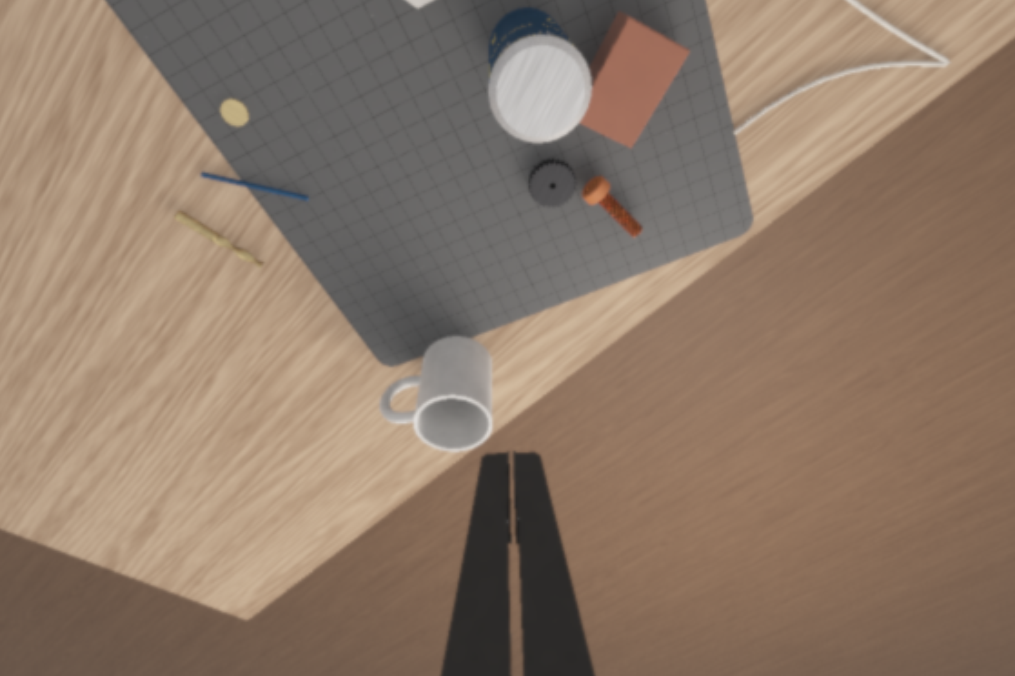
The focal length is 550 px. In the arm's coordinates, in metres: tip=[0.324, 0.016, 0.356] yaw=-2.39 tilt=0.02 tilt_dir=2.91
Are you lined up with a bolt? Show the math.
Bolt: pixel (610, 204)
Spot straight below the gripper: (497, 119)
Gap right in the image ~ 0.089 m
Gap up in the image ~ -0.066 m
Image right, in the arm's axes = (cos(yaw), sin(yaw)) = (cos(-2.39), sin(-2.39)) = (-0.731, -0.683)
Image up, in the arm's axes = (-sin(yaw), cos(yaw)) = (0.683, -0.731)
Move = gap right * image right + gap up * image up = 0.089 * (-0.731, -0.683) + (-0.066) * (0.683, -0.731) = (-0.110, -0.013) m
New position = tip + move = (0.324, 0.016) + (-0.110, -0.013) = (0.214, 0.003) m
Length of the move = sqrt((-0.110)**2 + (-0.013)**2) = 0.111 m
Lined up (within 0.02 m)? 0.111 >= 0.02, so no
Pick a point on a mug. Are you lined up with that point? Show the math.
Mug: pixel (442, 378)
Spot straight below the gripper: (497, 119)
Gap right in the image ~ -0.055 m
Gap up in the image ~ -0.207 m
Image right, in the arm's axes = (cos(yaw), sin(yaw)) = (cos(-2.39), sin(-2.39)) = (-0.731, -0.683)
Image up, in the arm's axes = (-sin(yaw), cos(yaw)) = (0.683, -0.731)
Move = gap right * image right + gap up * image up = -0.055 * (-0.731, -0.683) + (-0.207) * (0.683, -0.731) = (-0.101, 0.189) m
New position = tip + move = (0.324, 0.016) + (-0.101, 0.189) = (0.223, 0.205) m
Length of the move = sqrt((-0.101)**2 + 0.189**2) = 0.214 m
Lined up (within 0.02 m)? 0.214 >= 0.02, so no
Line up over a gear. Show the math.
Gear: pixel (552, 182)
Spot straight below the gripper: (497, 119)
Gap right in the image ~ 0.043 m
Gap up in the image ~ -0.048 m
Image right, in the arm's axes = (cos(yaw), sin(yaw)) = (cos(-2.39), sin(-2.39)) = (-0.731, -0.683)
Image up, in the arm's axes = (-sin(yaw), cos(yaw)) = (0.683, -0.731)
Move = gap right * image right + gap up * image up = 0.043 * (-0.731, -0.683) + (-0.048) * (0.683, -0.731) = (-0.064, 0.006) m
New position = tip + move = (0.324, 0.016) + (-0.064, 0.006) = (0.260, 0.022) m
Length of the move = sqrt((-0.064)**2 + 0.006**2) = 0.064 m
Lined up before moving (within 0.02 m)? 0.064 >= 0.02, so no
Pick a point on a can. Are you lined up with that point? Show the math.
Can: pixel (536, 77)
Spot straight below the gripper: (497, 119)
Gap right in the image ~ 0.021 m
Gap up in the image ~ 0.057 m
Image right, in the arm's axes = (cos(yaw), sin(yaw)) = (cos(-2.39), sin(-2.39)) = (-0.731, -0.683)
Image up, in the arm's axes = (-sin(yaw), cos(yaw)) = (0.683, -0.731)
Move = gap right * image right + gap up * image up = 0.021 * (-0.731, -0.683) + 0.057 * (0.683, -0.731) = (0.024, -0.056) m
New position = tip + move = (0.324, 0.016) + (0.024, -0.056) = (0.348, -0.040) m
Length of the move = sqrt(0.024**2 + (-0.056)**2) = 0.061 m
Lined up (within 0.02 m)? 0.061 >= 0.02, so no
